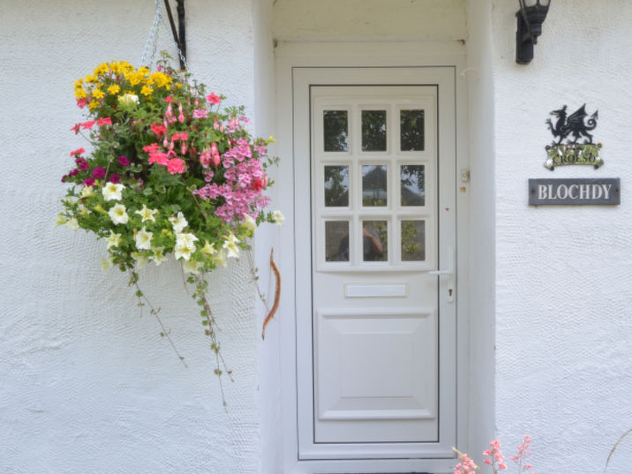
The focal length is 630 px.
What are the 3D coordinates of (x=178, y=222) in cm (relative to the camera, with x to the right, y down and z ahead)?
(-49, -5, 227)

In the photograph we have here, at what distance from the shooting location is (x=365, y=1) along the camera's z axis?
338cm

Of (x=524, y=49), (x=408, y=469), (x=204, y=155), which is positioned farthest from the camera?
(x=408, y=469)

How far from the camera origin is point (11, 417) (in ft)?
9.46

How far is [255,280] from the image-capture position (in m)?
2.79

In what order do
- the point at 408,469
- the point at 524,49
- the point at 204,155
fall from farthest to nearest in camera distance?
the point at 408,469 > the point at 524,49 > the point at 204,155

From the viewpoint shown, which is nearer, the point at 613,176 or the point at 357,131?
the point at 613,176

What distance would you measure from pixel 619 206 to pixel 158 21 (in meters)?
2.18

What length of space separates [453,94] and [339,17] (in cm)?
73

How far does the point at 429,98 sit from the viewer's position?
11.2ft

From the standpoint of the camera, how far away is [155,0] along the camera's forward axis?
284 cm

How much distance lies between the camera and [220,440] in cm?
282

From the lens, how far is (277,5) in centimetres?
341

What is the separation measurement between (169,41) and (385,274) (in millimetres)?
1585

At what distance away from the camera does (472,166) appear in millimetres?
3248

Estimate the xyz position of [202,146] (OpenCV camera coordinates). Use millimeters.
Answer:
(-407, -326, 2317)

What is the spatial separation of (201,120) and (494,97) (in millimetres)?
1290

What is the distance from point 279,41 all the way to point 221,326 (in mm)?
1584

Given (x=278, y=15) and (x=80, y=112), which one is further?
(x=278, y=15)

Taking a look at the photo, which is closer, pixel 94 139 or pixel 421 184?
pixel 94 139

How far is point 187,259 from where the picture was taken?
227cm

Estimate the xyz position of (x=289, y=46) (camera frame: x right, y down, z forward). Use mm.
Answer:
(-135, -1018, 3441)

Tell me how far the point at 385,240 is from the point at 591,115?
1.23m
